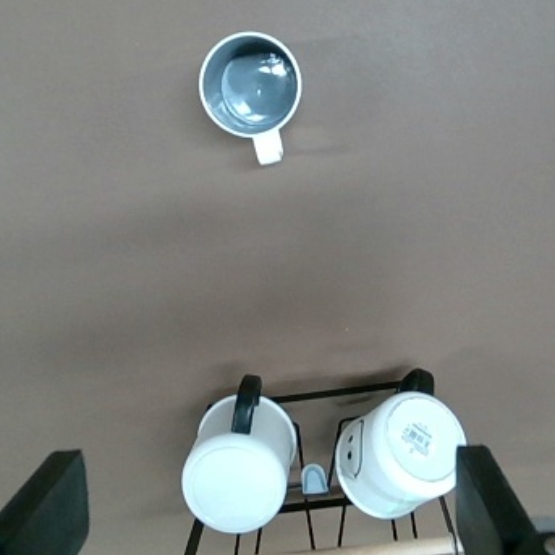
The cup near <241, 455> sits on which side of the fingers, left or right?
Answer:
Confirmed: left.
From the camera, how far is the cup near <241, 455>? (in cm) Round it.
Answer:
The camera is 50 cm from the cup near <241, 455>.
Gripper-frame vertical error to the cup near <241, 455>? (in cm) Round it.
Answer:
The up/down offset of the cup near <241, 455> from the tool axis, in the end effector's frame, is 16 cm down.
